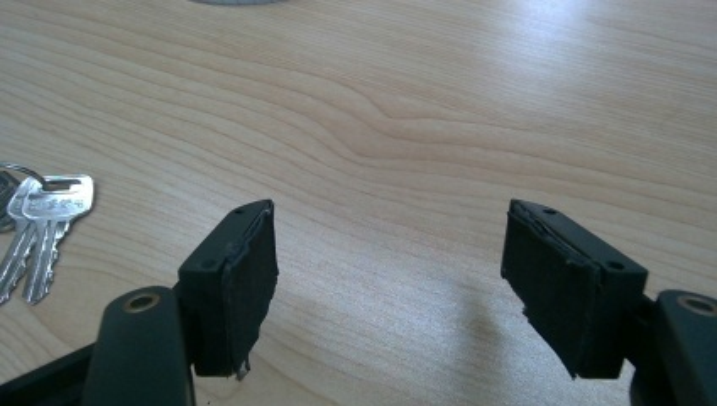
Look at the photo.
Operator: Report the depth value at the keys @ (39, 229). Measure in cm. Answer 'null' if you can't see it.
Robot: Around 13.9 cm.
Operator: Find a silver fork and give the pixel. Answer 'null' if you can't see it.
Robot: null
